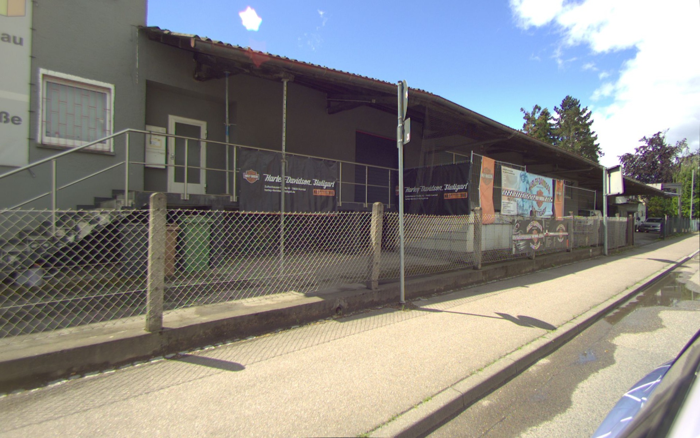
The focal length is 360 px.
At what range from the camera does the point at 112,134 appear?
24.5ft

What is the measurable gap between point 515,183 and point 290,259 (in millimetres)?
7245

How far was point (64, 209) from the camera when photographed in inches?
279

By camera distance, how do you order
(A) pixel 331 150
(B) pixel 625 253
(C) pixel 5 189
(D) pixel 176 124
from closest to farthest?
1. (C) pixel 5 189
2. (D) pixel 176 124
3. (A) pixel 331 150
4. (B) pixel 625 253

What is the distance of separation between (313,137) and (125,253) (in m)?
6.35

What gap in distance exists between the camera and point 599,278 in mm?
8341

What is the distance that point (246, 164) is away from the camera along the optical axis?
25.9 ft

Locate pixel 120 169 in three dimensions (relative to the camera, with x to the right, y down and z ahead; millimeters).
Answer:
(-4816, -930, 7769)

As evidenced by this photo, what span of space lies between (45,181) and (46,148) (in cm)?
62

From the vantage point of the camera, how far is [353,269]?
7801mm

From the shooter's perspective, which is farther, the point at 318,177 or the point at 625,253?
the point at 625,253

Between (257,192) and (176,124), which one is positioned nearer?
(257,192)

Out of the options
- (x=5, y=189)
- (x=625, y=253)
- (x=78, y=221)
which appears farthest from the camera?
(x=625, y=253)

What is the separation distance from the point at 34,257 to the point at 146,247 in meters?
1.53

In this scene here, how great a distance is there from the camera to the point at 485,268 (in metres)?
7.64

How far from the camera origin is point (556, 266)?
32.5 feet

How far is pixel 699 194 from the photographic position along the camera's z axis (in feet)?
155

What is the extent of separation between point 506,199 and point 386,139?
5005mm

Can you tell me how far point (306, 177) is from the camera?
893 centimetres

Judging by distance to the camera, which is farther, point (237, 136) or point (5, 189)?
point (237, 136)

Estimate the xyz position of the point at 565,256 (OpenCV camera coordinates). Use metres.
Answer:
(6.64, 1.20, 10.92)

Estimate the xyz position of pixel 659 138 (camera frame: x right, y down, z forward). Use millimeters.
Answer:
(55478, -12987, 63966)

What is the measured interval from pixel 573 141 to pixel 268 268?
69.0 metres
